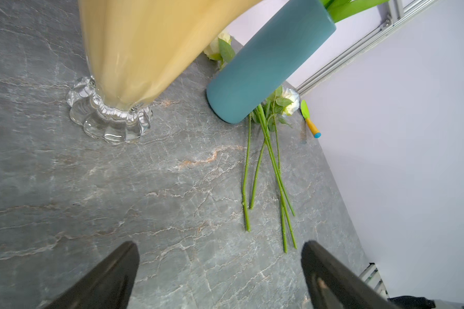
Does the end effector have to travel left to line up with the teal vase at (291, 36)?
Nope.
What's the camera's distance to the teal vase? Answer in a sentence.
The depth is 242 mm.
